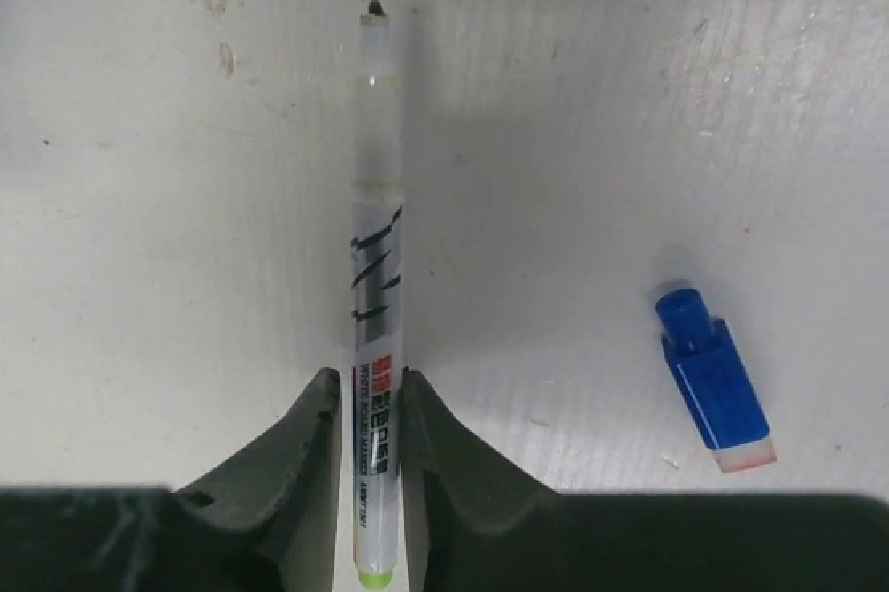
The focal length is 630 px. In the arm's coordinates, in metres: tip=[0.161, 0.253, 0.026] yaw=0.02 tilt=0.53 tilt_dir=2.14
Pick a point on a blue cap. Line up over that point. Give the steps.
Blue cap: pixel (702, 355)
Spot straight below the gripper: (371, 384)
Gap right in the image ≈ 0.068 m
Gap up in the image ≈ 0.019 m
Image right, in the arm's axes = (cos(yaw), sin(yaw)) = (cos(0.02), sin(0.02)) = (1.000, 0.020)
Image up, in the arm's axes = (-sin(yaw), cos(yaw)) = (-0.020, 1.000)
Move = gap right × image right + gap up × image up = 0.068 × (1.000, 0.020) + 0.019 × (-0.020, 1.000) = (0.068, 0.020) m
New position = tip + move = (0.161, 0.253) + (0.068, 0.020) = (0.229, 0.273) m
Length of the move = √(0.068² + 0.020²) = 0.071 m
Lined up to begin with (within 0.02 m)? 0.071 ≥ 0.02, so no
